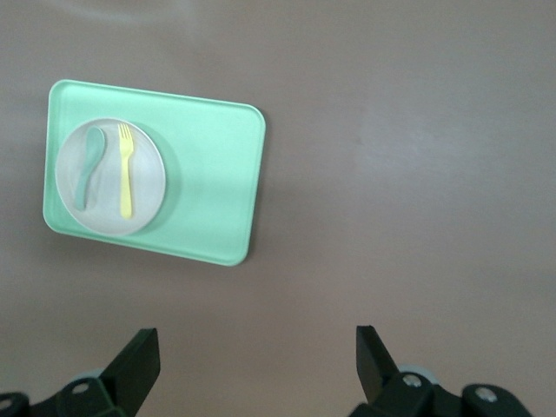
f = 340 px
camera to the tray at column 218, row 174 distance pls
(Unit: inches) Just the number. 21.9
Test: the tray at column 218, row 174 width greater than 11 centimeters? yes
